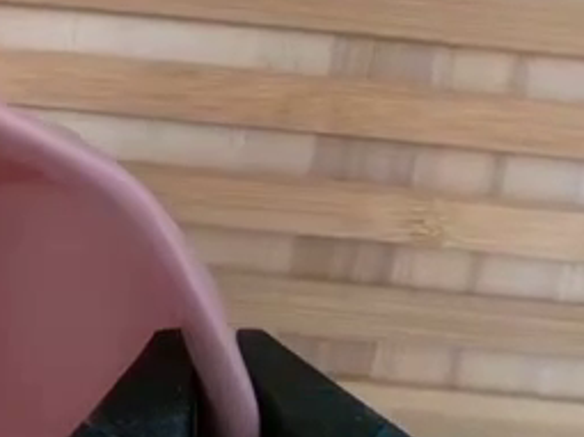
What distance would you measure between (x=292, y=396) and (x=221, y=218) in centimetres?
12.2

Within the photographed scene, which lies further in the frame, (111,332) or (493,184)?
(493,184)

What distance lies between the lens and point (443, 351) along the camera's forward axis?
214 mm

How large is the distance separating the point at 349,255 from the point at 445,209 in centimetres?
2.9

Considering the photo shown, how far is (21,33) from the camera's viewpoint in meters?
0.19

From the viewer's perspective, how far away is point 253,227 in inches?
7.99

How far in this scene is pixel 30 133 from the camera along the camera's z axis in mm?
75

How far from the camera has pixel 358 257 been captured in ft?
0.68

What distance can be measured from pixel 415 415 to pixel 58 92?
0.13 m

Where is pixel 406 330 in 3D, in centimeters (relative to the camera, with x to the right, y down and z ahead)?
(3.0, 3.1, 21.2)

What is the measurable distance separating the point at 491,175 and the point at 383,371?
0.200 feet

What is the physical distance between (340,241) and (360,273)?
11 millimetres

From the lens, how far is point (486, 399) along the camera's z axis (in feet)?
0.71

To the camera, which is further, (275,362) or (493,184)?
(493,184)

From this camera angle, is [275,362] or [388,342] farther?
[388,342]

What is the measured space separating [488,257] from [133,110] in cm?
10.4

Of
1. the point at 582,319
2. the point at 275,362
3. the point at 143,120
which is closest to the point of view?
the point at 275,362

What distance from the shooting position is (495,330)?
216 mm

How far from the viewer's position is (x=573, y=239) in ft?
0.71

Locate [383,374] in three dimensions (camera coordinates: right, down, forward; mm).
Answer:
(24, 43, 212)

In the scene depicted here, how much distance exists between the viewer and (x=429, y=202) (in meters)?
0.21

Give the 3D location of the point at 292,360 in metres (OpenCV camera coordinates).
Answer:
(0.000, 0.018, 0.095)

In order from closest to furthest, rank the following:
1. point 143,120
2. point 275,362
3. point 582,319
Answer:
point 275,362, point 143,120, point 582,319
